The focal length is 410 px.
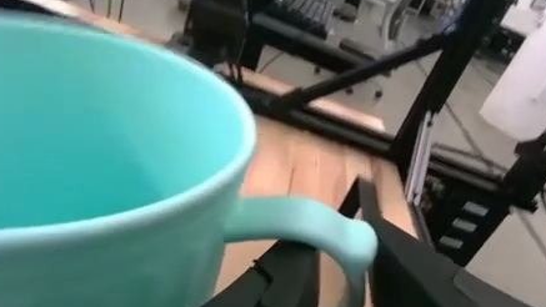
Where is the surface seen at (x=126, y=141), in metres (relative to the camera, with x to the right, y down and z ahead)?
(-0.047, -0.004, 0.135)

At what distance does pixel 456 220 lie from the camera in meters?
0.703

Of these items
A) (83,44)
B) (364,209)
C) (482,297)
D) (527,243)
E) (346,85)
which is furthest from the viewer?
(527,243)

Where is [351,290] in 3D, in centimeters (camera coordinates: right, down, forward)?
(1.8, 3.0, 8.8)

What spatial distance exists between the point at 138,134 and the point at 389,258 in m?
0.089

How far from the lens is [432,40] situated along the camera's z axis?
57.8 centimetres

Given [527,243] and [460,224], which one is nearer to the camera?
[460,224]

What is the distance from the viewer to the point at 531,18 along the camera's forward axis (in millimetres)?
3691

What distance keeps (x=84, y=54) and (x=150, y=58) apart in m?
0.020

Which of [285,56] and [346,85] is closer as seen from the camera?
[346,85]

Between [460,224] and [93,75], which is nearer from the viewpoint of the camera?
[93,75]

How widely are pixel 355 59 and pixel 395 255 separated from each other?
2.962 ft

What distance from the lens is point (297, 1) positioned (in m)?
1.095

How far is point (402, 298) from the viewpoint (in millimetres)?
71

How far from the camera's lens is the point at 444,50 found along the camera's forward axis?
58.3cm

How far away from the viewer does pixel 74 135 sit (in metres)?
0.135

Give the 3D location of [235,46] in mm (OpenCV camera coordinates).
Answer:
(-56, -163, 629)

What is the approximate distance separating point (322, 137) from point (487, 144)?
3.126 metres

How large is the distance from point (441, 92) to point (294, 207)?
0.592 meters

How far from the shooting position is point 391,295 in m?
0.078

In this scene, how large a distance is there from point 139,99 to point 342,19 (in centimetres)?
121.7

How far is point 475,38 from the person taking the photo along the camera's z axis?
1.862 feet

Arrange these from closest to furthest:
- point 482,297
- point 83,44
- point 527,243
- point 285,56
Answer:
1. point 482,297
2. point 83,44
3. point 285,56
4. point 527,243
